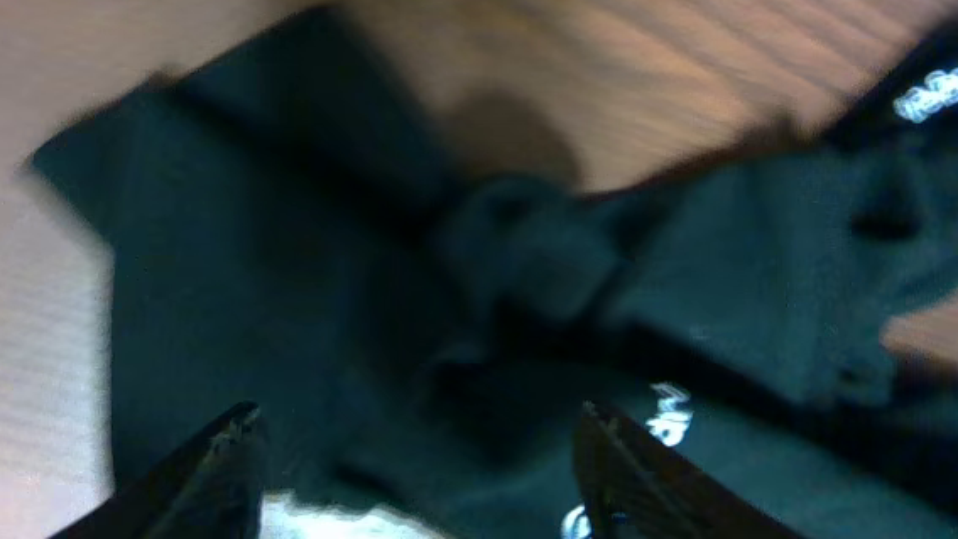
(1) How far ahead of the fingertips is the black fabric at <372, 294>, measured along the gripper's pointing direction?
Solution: 6.8 centimetres
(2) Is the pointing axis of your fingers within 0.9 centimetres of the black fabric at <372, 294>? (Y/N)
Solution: N
